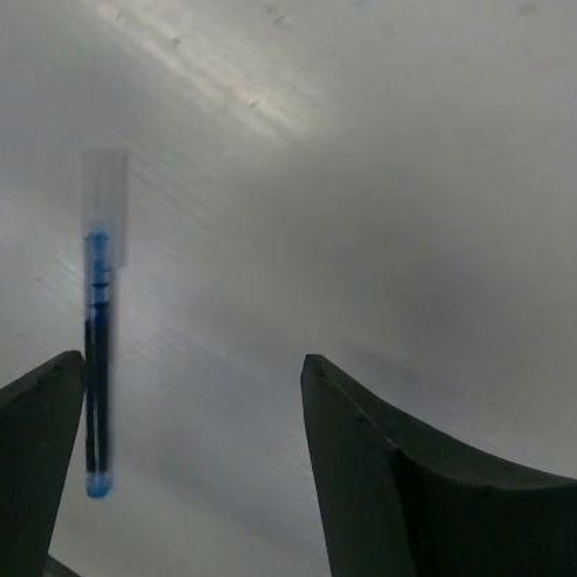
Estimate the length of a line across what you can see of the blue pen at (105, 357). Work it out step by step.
Actual size ≈ 14.1 cm
Edges: (105, 150), (105, 495)
Apparent size = 495 - 150 = 345 px
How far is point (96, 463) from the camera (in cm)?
22.4
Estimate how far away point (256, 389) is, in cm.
20.9
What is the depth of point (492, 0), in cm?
16.7
